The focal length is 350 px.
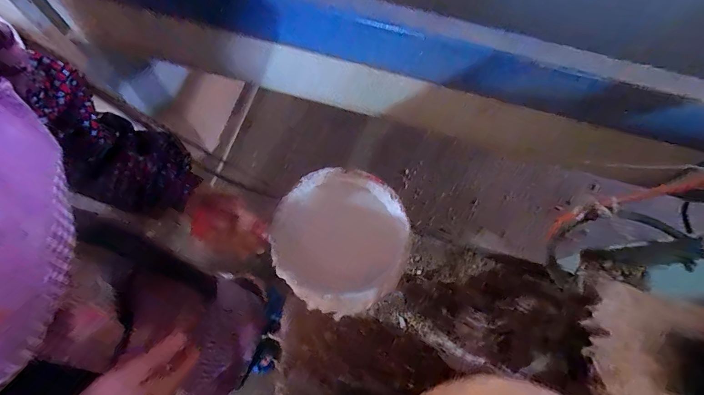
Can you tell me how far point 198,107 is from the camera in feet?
4.027

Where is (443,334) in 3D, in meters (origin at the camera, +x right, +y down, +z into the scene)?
(0.163, 0.245, 0.617)

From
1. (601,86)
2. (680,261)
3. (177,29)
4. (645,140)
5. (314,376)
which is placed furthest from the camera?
(314,376)

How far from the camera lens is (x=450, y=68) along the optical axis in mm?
360

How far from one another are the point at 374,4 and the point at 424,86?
0.101 m

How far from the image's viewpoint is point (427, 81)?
38.6cm

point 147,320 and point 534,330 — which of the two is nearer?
point 147,320

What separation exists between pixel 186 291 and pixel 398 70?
0.394 meters

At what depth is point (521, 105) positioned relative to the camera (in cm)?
38.0

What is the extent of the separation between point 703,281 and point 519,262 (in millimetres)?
231

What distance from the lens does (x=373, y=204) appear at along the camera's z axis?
504 mm

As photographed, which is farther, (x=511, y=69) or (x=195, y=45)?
(x=195, y=45)

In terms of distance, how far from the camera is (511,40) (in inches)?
13.03

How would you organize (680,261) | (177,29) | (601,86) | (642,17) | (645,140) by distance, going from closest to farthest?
(601,86) → (645,140) → (177,29) → (680,261) → (642,17)

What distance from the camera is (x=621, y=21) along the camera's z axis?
102.2cm

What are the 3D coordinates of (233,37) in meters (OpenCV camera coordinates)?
(-0.139, -0.189, 0.407)

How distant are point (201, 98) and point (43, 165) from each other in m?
1.081

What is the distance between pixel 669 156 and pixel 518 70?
205 mm

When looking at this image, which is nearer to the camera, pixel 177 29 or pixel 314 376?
pixel 177 29

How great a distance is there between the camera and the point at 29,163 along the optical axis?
0.741 feet

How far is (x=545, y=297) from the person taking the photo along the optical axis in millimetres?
555

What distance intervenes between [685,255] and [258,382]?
3.441 ft

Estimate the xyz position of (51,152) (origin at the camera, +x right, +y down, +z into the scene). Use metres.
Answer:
(-0.220, -0.033, 0.253)
